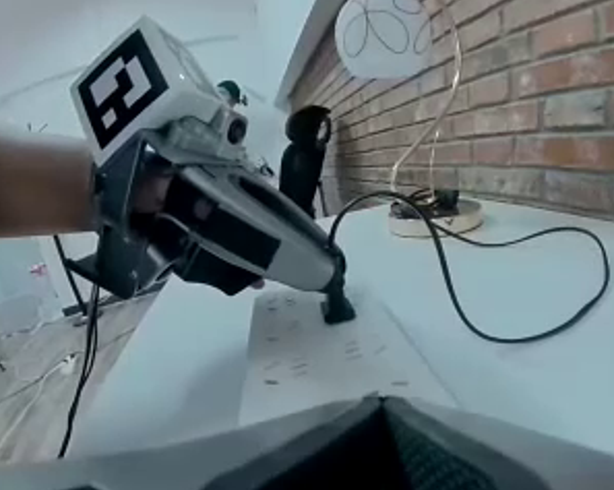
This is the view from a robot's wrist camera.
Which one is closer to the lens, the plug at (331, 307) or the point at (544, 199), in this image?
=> plug at (331, 307)
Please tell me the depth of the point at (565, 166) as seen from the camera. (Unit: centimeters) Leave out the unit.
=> 36.7
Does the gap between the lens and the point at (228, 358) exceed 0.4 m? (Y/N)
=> N
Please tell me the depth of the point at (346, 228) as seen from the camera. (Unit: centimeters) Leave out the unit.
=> 57.3
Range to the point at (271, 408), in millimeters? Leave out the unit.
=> 139
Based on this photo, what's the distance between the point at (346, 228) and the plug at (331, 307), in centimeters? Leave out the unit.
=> 39.7
